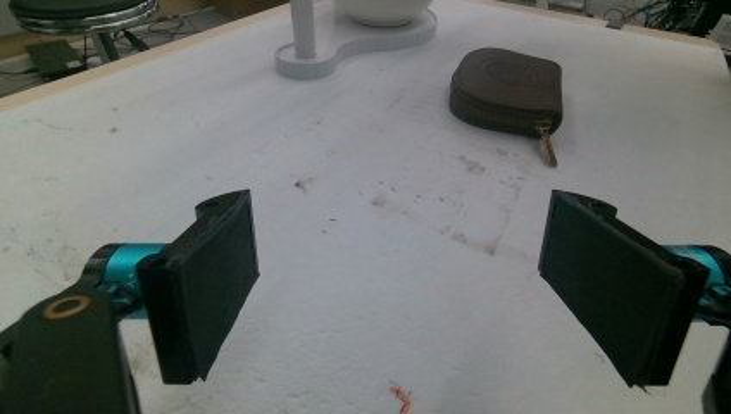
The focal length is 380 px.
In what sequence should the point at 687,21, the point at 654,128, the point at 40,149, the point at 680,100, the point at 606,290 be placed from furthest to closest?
the point at 687,21
the point at 680,100
the point at 654,128
the point at 40,149
the point at 606,290

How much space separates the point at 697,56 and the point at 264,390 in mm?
570

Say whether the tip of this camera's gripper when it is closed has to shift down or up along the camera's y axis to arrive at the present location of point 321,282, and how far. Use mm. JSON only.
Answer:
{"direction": "down", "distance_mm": 29}

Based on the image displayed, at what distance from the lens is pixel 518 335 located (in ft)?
0.537

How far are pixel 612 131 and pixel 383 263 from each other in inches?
9.21

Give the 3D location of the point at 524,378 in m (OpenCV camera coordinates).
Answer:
(0.064, 0.069, 0.150)

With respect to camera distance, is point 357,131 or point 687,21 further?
point 687,21

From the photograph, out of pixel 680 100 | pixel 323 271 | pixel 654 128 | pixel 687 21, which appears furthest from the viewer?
pixel 687 21

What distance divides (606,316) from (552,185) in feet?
0.594

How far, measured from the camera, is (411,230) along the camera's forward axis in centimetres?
20.8

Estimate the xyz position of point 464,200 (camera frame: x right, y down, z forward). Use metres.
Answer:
(0.060, -0.004, 0.228)

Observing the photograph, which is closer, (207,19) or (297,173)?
(297,173)

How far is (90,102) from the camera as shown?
0.992 ft

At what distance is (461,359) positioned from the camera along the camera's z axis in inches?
6.09

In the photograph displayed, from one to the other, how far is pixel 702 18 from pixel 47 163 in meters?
3.077

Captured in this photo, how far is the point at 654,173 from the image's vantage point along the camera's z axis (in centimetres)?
25.8

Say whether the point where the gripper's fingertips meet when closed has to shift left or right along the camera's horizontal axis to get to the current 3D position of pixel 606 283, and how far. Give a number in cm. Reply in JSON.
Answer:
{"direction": "right", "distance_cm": 4.2}

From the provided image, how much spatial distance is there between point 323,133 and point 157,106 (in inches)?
5.58

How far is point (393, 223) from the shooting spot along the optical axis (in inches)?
8.33

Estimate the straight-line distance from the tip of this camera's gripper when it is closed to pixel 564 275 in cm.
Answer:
4.6

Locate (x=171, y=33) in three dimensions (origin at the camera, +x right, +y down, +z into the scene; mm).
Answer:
(-1127, -1007, 2156)

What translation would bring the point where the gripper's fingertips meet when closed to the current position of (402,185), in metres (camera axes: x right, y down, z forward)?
(0.014, -0.021, 0.123)

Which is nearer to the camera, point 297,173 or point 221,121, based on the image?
point 297,173

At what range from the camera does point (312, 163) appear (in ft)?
0.823

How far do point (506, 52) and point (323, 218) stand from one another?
243 mm

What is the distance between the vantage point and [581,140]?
0.286 metres

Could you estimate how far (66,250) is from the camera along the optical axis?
189mm
